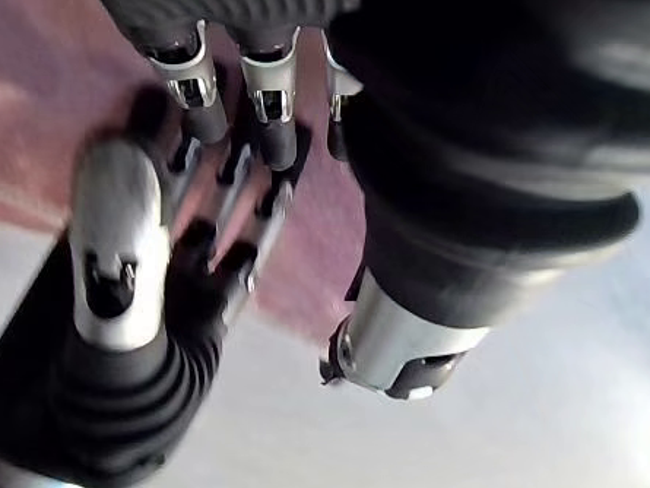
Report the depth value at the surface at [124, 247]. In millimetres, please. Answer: 105 millimetres
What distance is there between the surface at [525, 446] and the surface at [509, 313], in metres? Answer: 0.402 metres
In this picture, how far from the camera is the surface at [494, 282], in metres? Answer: 0.068 metres
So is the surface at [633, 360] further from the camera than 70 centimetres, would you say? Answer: No
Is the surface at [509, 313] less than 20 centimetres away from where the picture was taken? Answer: Yes
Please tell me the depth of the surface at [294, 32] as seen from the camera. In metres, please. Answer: 0.119 metres
